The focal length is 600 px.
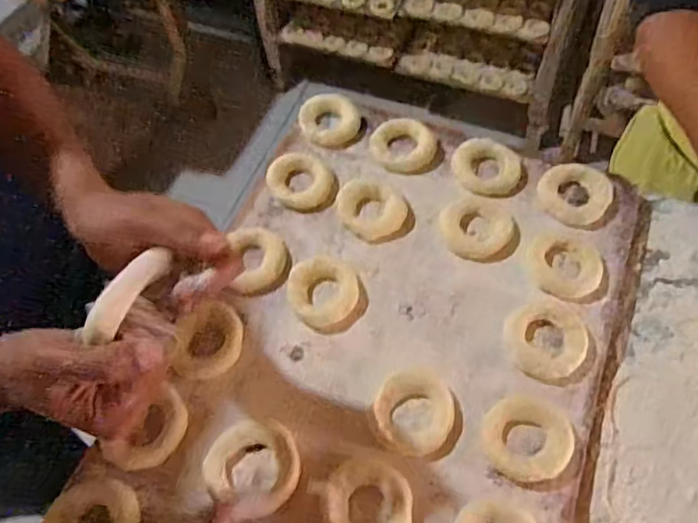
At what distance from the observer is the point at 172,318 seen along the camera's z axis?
42.0 cm

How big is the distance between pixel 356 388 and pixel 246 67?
174.8cm

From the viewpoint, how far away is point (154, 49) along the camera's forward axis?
6.097 feet

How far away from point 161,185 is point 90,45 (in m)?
0.455

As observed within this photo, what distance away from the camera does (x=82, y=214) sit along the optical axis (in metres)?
0.440

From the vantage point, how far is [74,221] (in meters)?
0.439

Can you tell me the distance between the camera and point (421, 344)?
595mm

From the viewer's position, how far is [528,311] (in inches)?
23.69

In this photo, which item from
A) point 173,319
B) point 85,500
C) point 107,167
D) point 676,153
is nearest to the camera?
point 173,319

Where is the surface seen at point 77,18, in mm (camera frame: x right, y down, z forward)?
(-731, -655, 1610)

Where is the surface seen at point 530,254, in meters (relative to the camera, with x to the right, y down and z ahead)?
(0.195, -0.008, 0.636)

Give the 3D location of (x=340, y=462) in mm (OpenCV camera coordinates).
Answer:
(-7, 178, 527)

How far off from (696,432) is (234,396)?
43.3 centimetres

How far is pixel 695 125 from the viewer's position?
0.575 m

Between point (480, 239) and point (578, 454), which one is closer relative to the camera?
point (578, 454)

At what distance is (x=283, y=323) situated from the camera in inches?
23.85

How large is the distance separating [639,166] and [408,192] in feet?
1.135

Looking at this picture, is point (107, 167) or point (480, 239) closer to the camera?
point (480, 239)

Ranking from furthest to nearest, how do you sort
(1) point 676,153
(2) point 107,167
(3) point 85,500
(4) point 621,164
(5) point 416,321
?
(2) point 107,167, (4) point 621,164, (1) point 676,153, (5) point 416,321, (3) point 85,500

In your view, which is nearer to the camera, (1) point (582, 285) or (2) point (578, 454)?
(2) point (578, 454)

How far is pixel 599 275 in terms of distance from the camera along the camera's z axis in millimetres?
620

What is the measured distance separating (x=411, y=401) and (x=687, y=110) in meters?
0.398

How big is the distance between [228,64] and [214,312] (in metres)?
1.637
